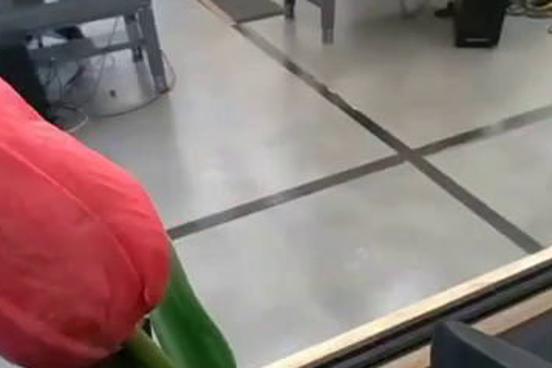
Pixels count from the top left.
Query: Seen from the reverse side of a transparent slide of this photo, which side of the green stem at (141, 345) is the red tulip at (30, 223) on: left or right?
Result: Right.
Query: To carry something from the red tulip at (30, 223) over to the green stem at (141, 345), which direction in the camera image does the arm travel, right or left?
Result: Right.
